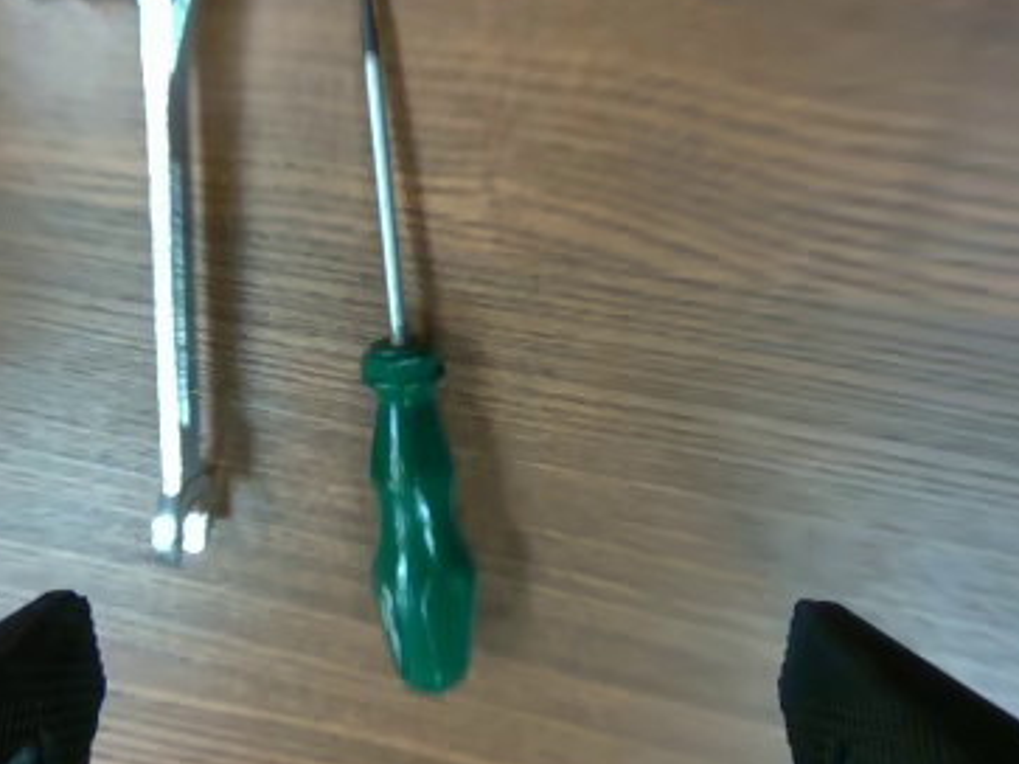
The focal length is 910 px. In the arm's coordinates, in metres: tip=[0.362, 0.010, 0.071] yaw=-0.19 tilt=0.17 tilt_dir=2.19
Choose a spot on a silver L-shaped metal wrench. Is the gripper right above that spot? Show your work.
Silver L-shaped metal wrench: pixel (175, 257)
Going straight down, the gripper lands at: (496, 350)
Gap right in the image: about -0.061 m
Gap up in the image: about 0.017 m
Image right, in the arm's axes = (cos(yaw), sin(yaw)) = (cos(-0.19), sin(-0.19)) = (0.982, -0.189)
Image up, in the arm's axes = (-sin(yaw), cos(yaw)) = (0.189, 0.982)
Move = gap right * image right + gap up * image up = -0.061 * (0.982, -0.189) + 0.017 * (0.189, 0.982) = (-0.057, 0.028) m
Target = tip + move = (0.362, 0.010) + (-0.057, 0.028) = (0.305, 0.038) m
Length of the move = sqrt((-0.057)^2 + 0.028^2) = 0.064 m
Lined up (within 0.02 m)? 0.064 >= 0.02, so no
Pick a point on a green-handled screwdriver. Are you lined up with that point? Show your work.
Green-handled screwdriver: pixel (416, 509)
Going straight down, the gripper lands at: (496, 350)
Gap right in the image: about -0.013 m
Gap up in the image: about -0.027 m
Image right, in the arm's axes = (cos(yaw), sin(yaw)) = (cos(-0.19), sin(-0.19)) = (0.982, -0.189)
Image up, in the arm's axes = (-sin(yaw), cos(yaw)) = (0.189, 0.982)
Move = gap right * image right + gap up * image up = -0.013 * (0.982, -0.189) + (-0.027) * (0.189, 0.982) = (-0.018, -0.024) m
Target = tip + move = (0.362, 0.010) + (-0.018, -0.024) = (0.344, -0.014) m
Length of the move = sqrt((-0.018)^2 + (-0.024)^2) = 0.030 m
Lined up (within 0.02 m)? 0.030 >= 0.02, so no
